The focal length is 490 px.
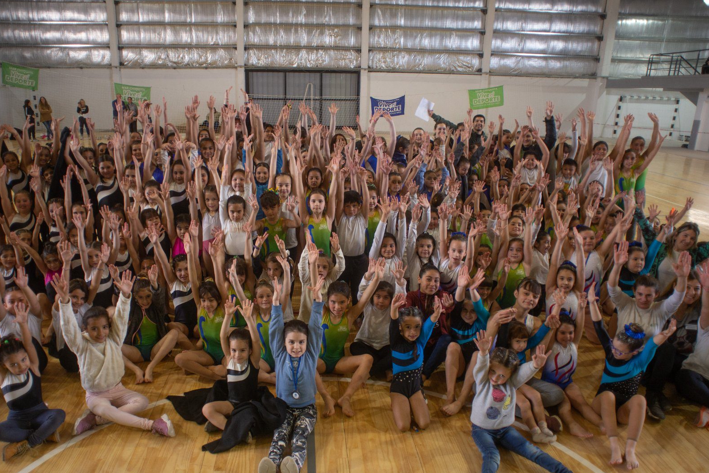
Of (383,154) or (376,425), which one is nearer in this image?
(376,425)

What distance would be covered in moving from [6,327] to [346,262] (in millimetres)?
3014

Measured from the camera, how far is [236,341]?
11.3 ft

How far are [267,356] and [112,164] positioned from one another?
3207mm

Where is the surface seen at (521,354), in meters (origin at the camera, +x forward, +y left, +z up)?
(3.82, -1.27, -0.91)

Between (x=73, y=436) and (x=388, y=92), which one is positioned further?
(x=388, y=92)

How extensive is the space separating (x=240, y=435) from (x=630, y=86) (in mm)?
20619

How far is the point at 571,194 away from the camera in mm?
5631

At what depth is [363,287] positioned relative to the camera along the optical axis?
4.27 metres

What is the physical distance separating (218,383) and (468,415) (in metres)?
1.97

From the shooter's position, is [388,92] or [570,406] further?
[388,92]

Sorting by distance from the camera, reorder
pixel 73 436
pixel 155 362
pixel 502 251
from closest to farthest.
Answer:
1. pixel 73 436
2. pixel 155 362
3. pixel 502 251

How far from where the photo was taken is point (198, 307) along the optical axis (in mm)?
4502

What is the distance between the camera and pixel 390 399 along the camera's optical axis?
4.02 m

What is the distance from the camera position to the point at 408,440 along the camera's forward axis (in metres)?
3.55

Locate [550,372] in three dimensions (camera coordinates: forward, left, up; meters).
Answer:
(3.88, -1.52, -1.06)

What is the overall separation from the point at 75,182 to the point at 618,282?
6271 millimetres

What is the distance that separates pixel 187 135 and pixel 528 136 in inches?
203

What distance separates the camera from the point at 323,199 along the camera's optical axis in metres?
4.94

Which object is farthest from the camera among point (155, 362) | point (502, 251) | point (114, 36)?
point (114, 36)

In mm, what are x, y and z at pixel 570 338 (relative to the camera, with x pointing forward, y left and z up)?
(3810, -1636, -777)

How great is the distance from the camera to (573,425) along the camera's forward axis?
3700 mm

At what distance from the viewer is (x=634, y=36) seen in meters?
19.9
